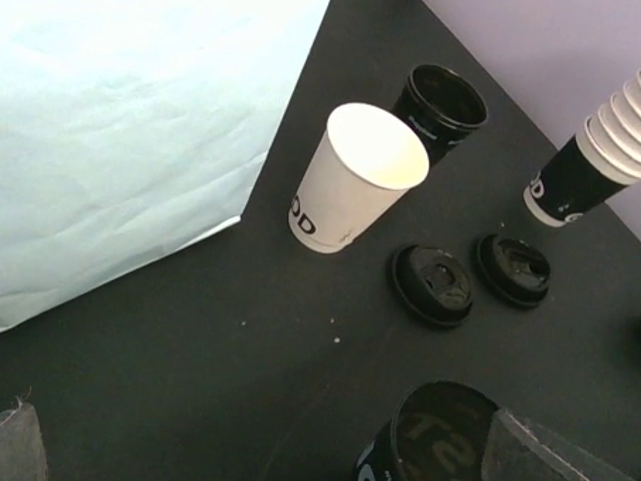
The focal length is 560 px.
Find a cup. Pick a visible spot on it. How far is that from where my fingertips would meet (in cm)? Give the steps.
Where the fingertips would meet: at (265, 445), depth ≈ 9.6 cm
Cup: at (360, 149), depth ≈ 46.7 cm
Ahead = object depth − fingertip depth = 46.7 − 9.6 = 37.1 cm
Right of the fingertips ≈ 8.2 cm
Down from the fingertips ≈ -12.1 cm
Total distance = √(ahead² + right² + down²) = √(37.1² + 8.2² + (-12.1)²) = 39.9 cm
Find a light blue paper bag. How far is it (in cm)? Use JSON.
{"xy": [101, 64], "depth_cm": 22.5}
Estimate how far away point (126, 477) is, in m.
0.338
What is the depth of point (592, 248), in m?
0.661
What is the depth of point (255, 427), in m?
0.385
